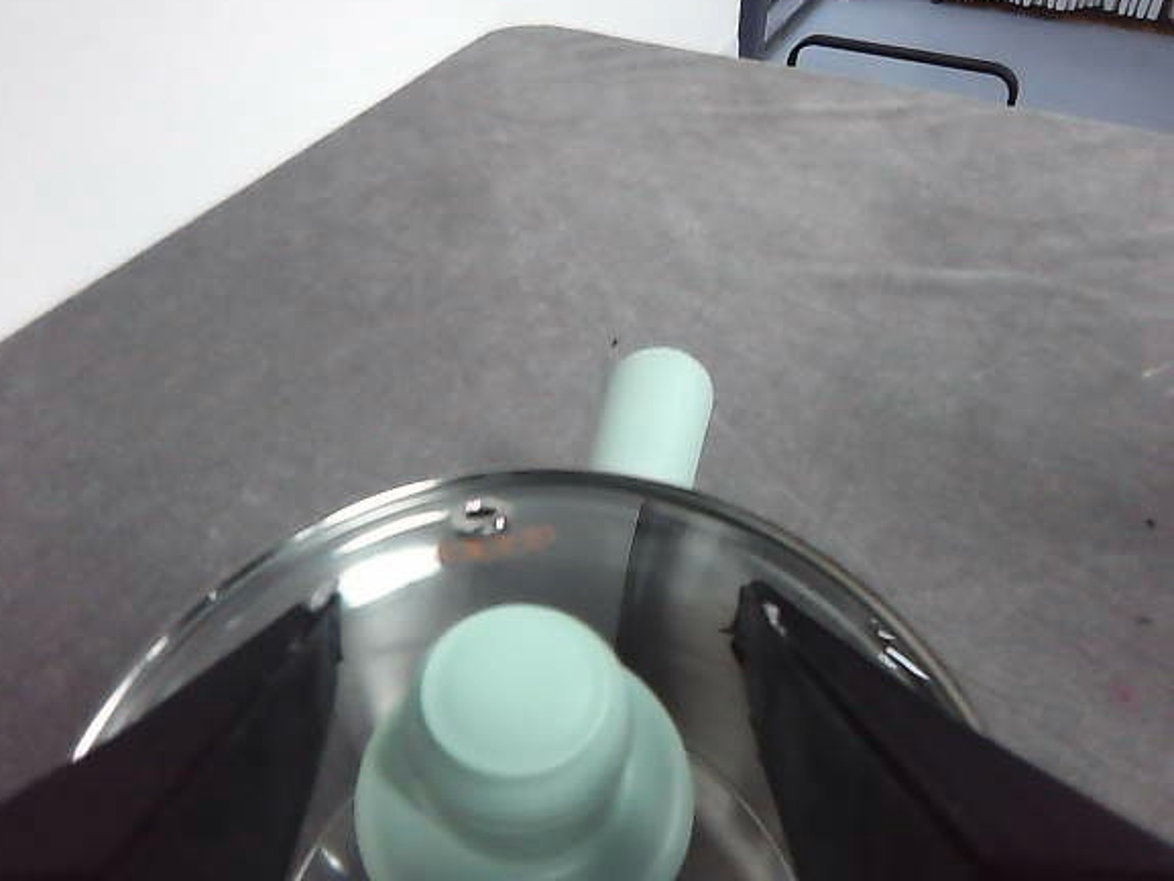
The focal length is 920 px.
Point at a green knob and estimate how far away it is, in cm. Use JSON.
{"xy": [523, 719], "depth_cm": 12.3}
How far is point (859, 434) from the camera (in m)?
0.42
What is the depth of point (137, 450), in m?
0.43
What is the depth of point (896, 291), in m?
0.50
